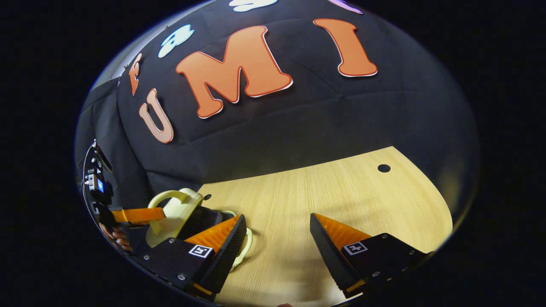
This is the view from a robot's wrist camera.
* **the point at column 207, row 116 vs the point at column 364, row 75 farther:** The point at column 207, row 116.
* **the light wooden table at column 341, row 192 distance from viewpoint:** 398mm.
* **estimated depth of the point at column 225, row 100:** 406mm.
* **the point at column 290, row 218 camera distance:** 381mm.
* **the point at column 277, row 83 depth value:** 355mm.
